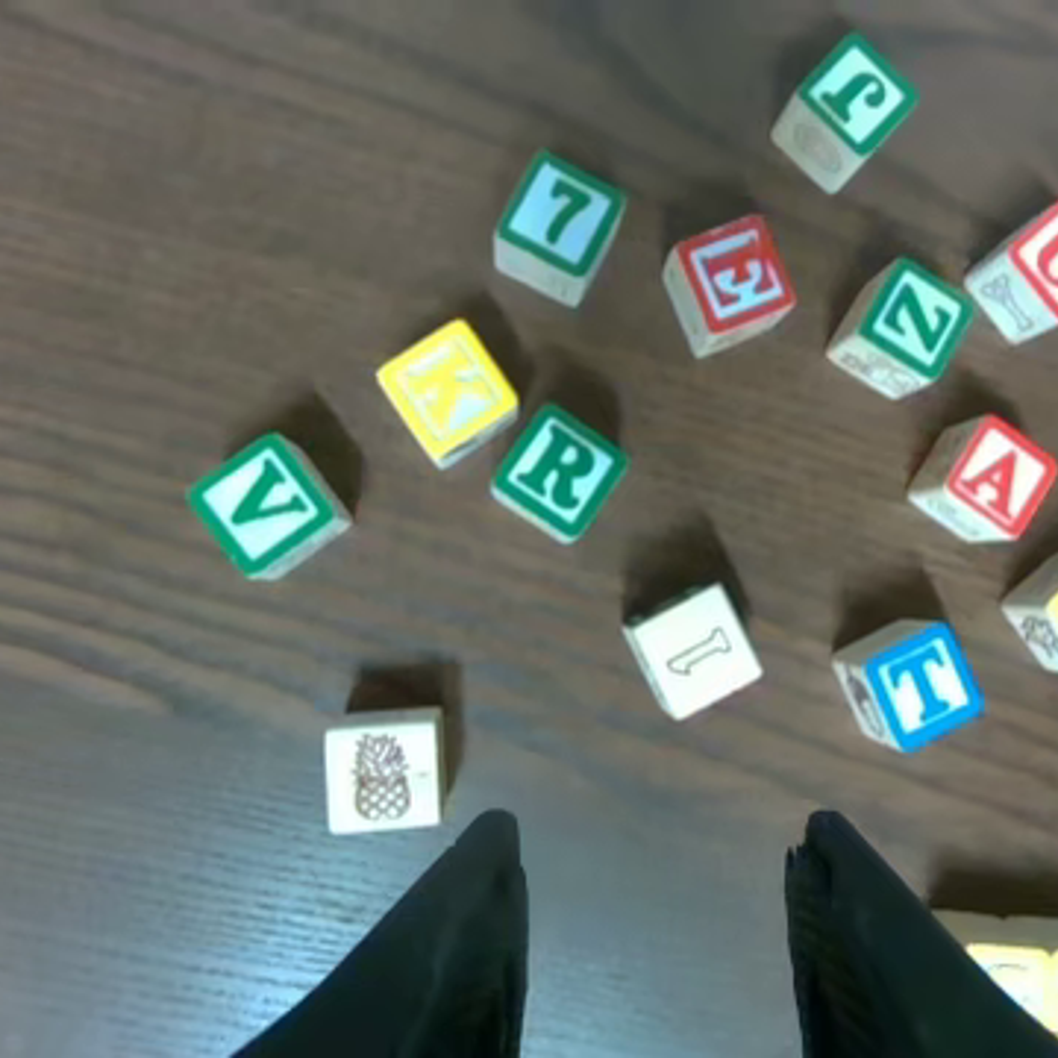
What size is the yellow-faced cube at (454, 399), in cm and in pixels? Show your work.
Actual span ≈ 3.3 cm
Edges: (418, 345), (483, 443)
Span in pixels = √((483 − 418)² + (443 − 345)²) = 118 px
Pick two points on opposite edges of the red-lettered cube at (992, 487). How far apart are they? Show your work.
Actual span ≈ 3.6 cm
Edges: (936, 447), (1032, 515)
Span in pixels = √((1032 − 936)² + (515 − 447)²) = 118 px
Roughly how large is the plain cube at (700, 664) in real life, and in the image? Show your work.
Actual span ≈ 3.2 cm
Edges: (670, 603), (718, 700)
Span in pixels = √((718 − 670)² + (700 − 603)²) = 108 px
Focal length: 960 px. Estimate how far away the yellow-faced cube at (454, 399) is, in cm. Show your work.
Distance = focal length × actual span / span in pixels = 960 × 3.3 / 118 = 26.8 cm
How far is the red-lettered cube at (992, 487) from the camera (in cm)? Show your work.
Distance = focal length × actual span / span in pixels = 960 × 3.6 / 118 = 29.3 cm
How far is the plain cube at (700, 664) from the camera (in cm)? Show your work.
Distance = focal length × actual span / span in pixels = 960 × 3.2 / 108 = 28.4 cm
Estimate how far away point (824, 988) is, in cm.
7.9
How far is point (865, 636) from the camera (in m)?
0.318
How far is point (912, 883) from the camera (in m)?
0.317
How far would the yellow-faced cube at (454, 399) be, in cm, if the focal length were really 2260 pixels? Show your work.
Distance = focal length × actual span / span in pixels = 2260 × 3.3 / 118 = 63.2 cm
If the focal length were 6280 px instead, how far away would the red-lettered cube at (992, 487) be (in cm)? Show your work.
Distance = focal length × actual span / span in pixels = 6280 × 3.6 / 118 = 191.6 cm
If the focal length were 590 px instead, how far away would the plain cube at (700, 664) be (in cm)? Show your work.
Distance = focal length × actual span / span in pixels = 590 × 3.2 / 108 = 17.5 cm
